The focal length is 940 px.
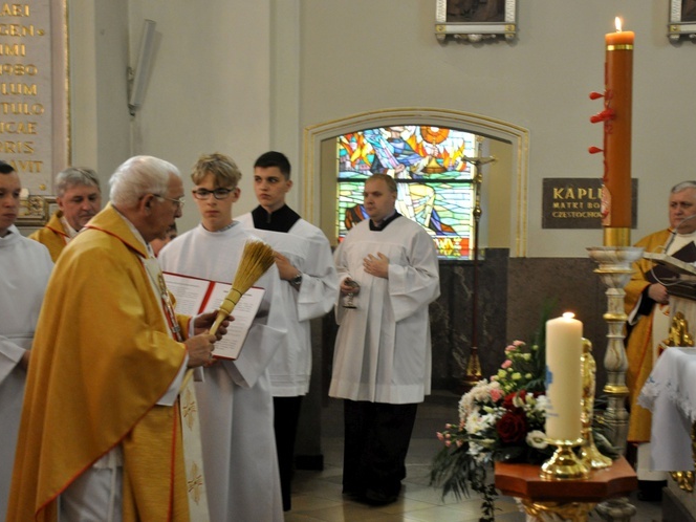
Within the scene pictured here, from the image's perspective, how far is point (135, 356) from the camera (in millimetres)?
2935

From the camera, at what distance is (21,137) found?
6.58m

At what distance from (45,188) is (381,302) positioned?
2.51 m

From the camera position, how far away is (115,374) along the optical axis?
2911 millimetres

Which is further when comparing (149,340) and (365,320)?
(365,320)

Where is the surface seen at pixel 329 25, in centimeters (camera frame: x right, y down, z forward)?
(-15, -198, 791)

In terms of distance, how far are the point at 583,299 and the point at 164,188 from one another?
522cm

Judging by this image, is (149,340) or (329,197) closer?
(149,340)

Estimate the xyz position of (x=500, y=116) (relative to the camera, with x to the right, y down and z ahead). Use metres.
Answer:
(1.27, -1.20, 7.82)

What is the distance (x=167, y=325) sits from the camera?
10.5 ft

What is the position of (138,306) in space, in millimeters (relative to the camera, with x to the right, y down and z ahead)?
(-666, 145, 2995)

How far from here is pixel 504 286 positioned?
10.4 meters

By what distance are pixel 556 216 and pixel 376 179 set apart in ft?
7.51

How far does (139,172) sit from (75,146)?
390 centimetres

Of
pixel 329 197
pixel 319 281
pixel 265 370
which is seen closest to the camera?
pixel 265 370

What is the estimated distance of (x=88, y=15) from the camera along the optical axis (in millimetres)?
6809

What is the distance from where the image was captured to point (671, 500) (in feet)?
15.9

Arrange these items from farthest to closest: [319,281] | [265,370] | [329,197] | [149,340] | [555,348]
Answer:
[329,197] > [319,281] > [265,370] > [149,340] > [555,348]

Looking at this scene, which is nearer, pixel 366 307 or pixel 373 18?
pixel 366 307

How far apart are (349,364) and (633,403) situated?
1.86 m

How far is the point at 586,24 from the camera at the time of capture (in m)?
7.76

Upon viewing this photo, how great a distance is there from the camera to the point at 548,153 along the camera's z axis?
7.79 m

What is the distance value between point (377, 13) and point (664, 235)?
9.83 ft
